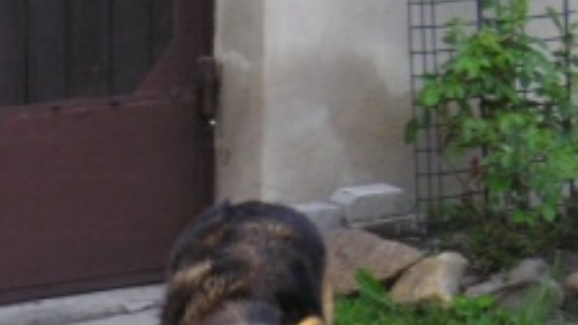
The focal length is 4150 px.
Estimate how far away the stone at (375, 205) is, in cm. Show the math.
Endpoints: (331, 201), (407, 193)
Real size ≈ 36.1 cm
Size in the image = √((407 - 331)² + (201 - 193)²) = 76 px
Distance = focal length × real size / size in the image = 4150 × 36.1 / 76 = 1971.2 cm
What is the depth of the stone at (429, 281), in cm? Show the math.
Endpoints: (391, 286), (463, 285)
Real size ≈ 31.4 cm
Size in the image = √((463 - 391)² + (286 - 285)²) = 72 px
Distance = focal length × real size / size in the image = 4150 × 31.4 / 72 = 1809.9 cm
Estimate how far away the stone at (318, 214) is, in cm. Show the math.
Endpoints: (293, 205), (343, 220)
Real size ≈ 24.5 cm
Size in the image = √((343 - 293)² + (220 - 205)²) = 52 px
Distance = focal length × real size / size in the image = 4150 × 24.5 / 52 = 1955.3 cm
